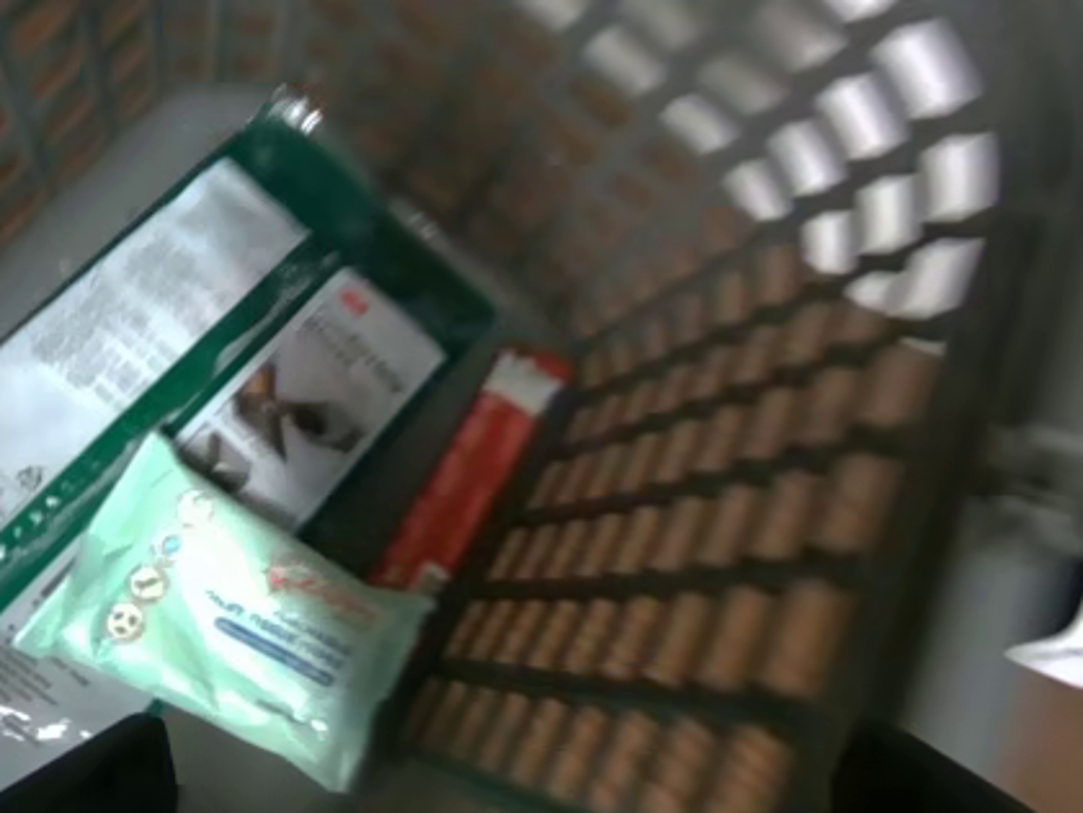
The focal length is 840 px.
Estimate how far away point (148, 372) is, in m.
0.328
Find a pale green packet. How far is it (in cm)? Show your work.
Pixel: (197, 607)
Opposite edges: (82, 537), (372, 715)
Span in pixels = √((372 - 82)² + (715 - 537)²) = 340 px
Physical span ≈ 12.6 cm
Depth = focal length · physical span / span in pixels = 840 · 12.6 / 340 = 31.1 cm
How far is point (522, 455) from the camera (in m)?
0.381
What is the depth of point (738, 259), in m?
0.310
